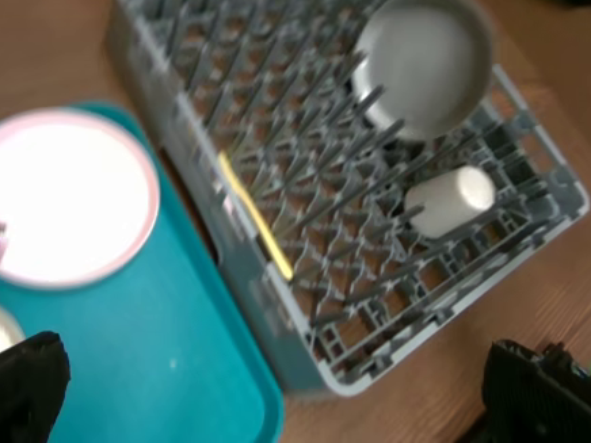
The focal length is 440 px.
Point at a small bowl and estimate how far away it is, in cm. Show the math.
Position in the image: (424, 42)
Edges: (361, 65), (492, 65)
Apparent size = 492 − 361 = 131 px
Real size ≈ 15.7 cm
Distance from the camera = focal length × real size ÷ apparent size = 440 × 15.7 ÷ 131 = 52.7 cm
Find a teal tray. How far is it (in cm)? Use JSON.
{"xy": [171, 375], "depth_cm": 42.3}
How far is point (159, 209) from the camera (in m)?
0.483
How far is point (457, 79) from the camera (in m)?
0.535
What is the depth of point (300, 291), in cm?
50.3
